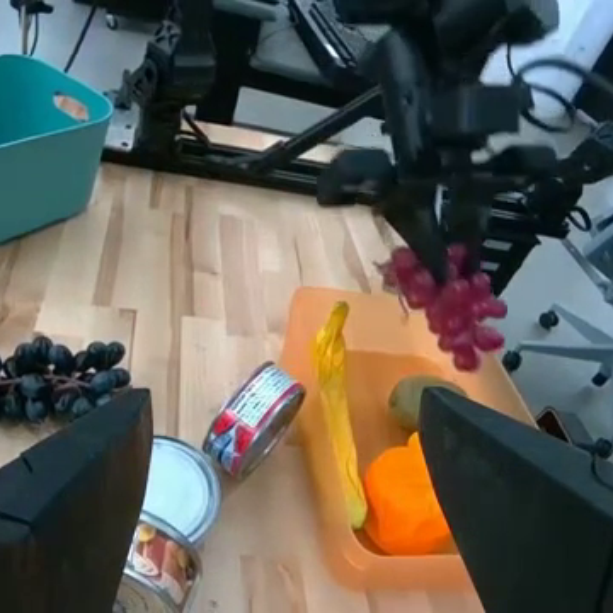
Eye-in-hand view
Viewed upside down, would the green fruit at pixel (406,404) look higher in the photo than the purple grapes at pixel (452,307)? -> yes
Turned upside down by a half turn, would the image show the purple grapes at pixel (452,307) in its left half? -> yes
